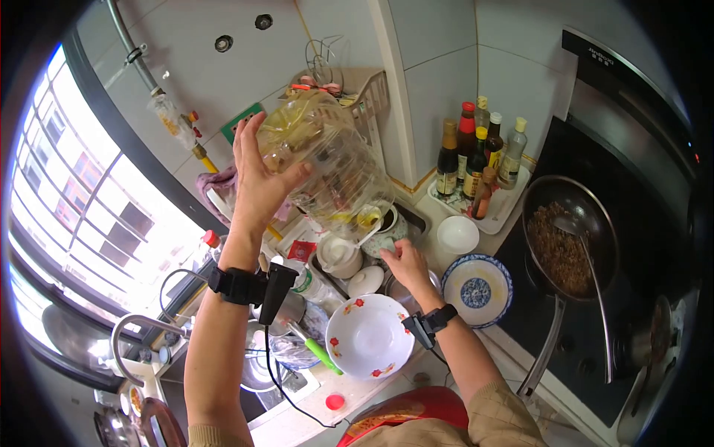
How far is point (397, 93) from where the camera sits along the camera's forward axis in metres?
0.40

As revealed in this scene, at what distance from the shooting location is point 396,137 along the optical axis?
519 millimetres

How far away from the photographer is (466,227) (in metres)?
0.54

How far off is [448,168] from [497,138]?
0.18 m

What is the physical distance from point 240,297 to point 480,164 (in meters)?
0.60

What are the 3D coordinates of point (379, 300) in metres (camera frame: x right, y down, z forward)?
(0.053, 0.158, 0.502)

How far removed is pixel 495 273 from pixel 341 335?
15.97 inches

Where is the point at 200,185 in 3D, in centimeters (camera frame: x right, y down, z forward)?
(-31.0, -9.0, 36.9)

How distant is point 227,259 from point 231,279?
0.02 m

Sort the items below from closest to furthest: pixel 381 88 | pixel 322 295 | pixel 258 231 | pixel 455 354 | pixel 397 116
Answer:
pixel 258 231 < pixel 455 354 < pixel 381 88 < pixel 397 116 < pixel 322 295

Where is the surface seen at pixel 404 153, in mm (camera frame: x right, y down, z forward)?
(121, -198, 548)

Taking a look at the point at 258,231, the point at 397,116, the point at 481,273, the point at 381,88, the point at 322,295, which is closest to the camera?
the point at 258,231

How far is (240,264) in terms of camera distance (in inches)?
8.33

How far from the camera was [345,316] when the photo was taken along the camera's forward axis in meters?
0.51

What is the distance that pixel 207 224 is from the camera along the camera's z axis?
0.52m

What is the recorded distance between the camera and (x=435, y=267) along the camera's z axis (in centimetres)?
56.3

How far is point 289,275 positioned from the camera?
256 mm

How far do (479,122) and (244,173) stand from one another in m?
0.70

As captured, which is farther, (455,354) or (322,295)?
(322,295)

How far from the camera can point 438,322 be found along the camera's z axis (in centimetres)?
32.9

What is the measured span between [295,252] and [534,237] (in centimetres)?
66.7

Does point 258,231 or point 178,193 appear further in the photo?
point 178,193

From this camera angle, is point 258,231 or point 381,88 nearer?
point 258,231
